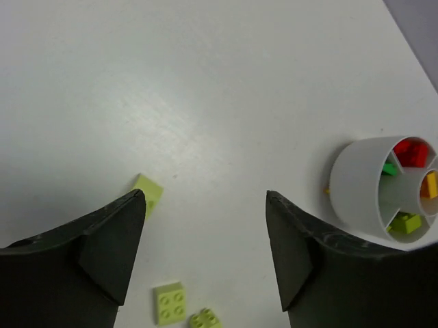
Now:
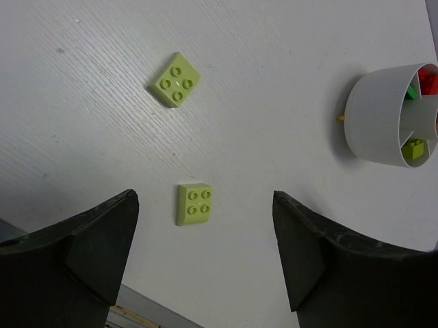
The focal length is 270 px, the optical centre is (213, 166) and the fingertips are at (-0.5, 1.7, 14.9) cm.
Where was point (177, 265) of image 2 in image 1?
out of view
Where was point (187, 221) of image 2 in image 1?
[161, 323]
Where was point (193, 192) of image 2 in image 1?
[165, 297]
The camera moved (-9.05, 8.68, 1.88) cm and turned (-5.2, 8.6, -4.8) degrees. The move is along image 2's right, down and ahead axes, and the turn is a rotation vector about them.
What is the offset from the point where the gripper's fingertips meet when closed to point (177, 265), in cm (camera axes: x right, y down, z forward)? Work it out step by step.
Match in image 1: out of view, so can't triangulate
Estimated depth ≈ 31.2 cm
Right of the camera = (x - centre x) × depth / focal length = (177 - 213) × 31.2 / 270 = -4.2 cm
Down from the camera = (y - centre y) × depth / focal length = (265 - 166) × 31.2 / 270 = 11.4 cm
From the fingertips = (right, down, depth) - fingertips = (-4.2, 11.4, 31.2) - (-0.5, 1.7, 14.9) = (-3.7, 9.7, 16.3) cm
Between the fingers? no
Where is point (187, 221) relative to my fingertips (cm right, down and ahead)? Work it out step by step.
Match in image 1: (161, 323)
Lens distortion: small
With the camera's turn undone = (161, 323) rotated by (5.2, -8.6, 4.8) degrees = (109, 291)
Disparity in x = 109 - 187 = -78 px
Pixels from centre = 109 - 213 = -104 px
Depth = (focal length × move right - pixels from centre × move ahead) / disparity = (270 × (-9.05) - (-104) × 1.88) / (-78) = (-2443.5 - (-195.52)) / (-78) = -2247.98 / (-78) = 28.8 cm
Right of the camera = (x - centre x) × depth / focal length = (187 - 213) × 28.8 / 270 = -2.8 cm
Down from the camera = (y - centre y) × depth / focal length = (221 - 166) × 28.8 / 270 = 5.9 cm
From the fingertips = (right, down, depth) - fingertips = (-2.8, 5.9, 28.8) - (-0.5, 1.7, 14.9) = (-2.3, 4.2, 13.9) cm
Between the fingers? no
